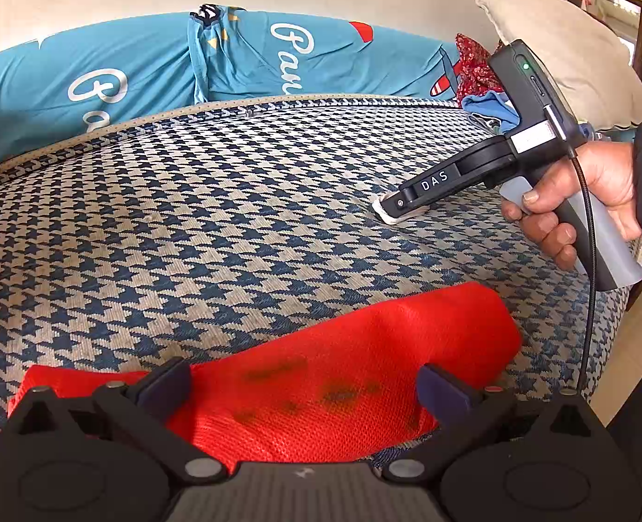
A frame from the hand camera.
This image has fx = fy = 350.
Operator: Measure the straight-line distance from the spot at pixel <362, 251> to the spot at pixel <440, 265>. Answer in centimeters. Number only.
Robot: 5.9
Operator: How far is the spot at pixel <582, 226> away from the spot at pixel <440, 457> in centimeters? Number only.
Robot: 21.3
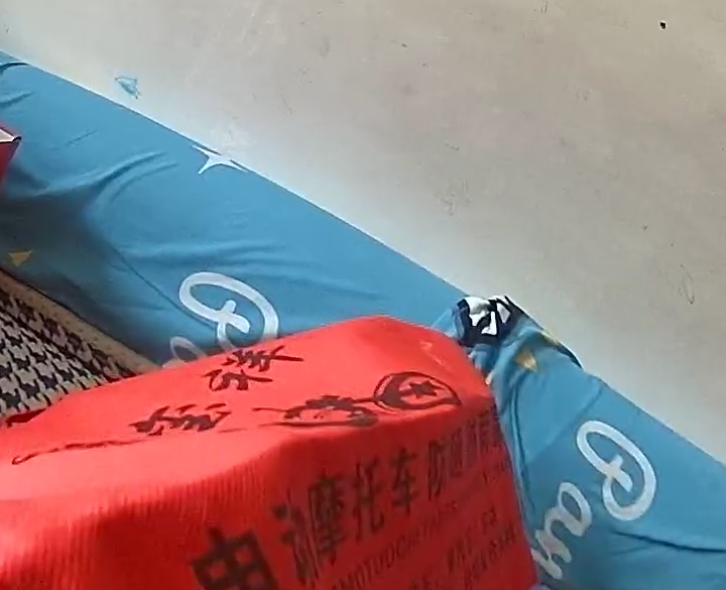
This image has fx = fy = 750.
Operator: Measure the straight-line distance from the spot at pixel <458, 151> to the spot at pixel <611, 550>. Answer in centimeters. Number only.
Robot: 34.7
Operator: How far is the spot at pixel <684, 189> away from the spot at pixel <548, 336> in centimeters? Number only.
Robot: 18.4
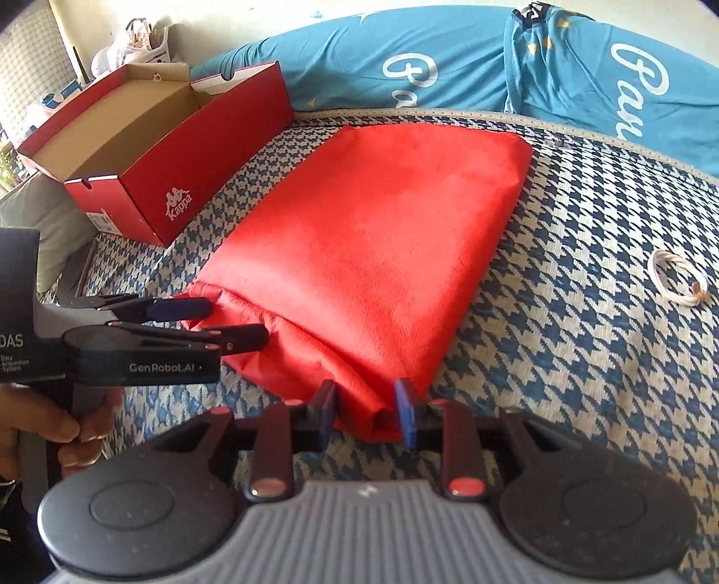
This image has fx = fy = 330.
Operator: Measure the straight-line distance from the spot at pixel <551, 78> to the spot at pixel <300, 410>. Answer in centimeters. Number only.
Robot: 44.0
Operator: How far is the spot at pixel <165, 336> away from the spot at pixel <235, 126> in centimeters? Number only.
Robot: 37.1
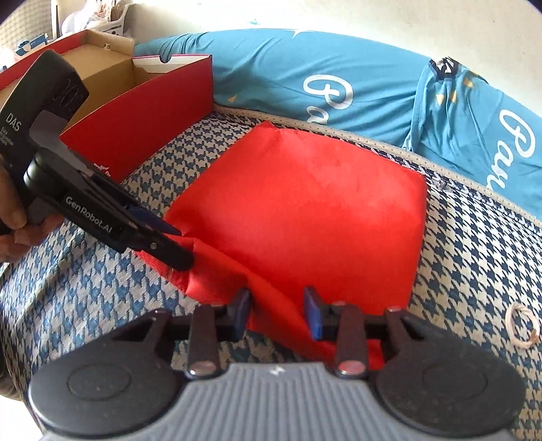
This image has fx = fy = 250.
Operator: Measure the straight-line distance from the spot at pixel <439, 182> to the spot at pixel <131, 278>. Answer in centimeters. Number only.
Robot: 39.6
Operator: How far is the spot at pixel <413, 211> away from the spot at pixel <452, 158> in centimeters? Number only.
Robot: 16.8
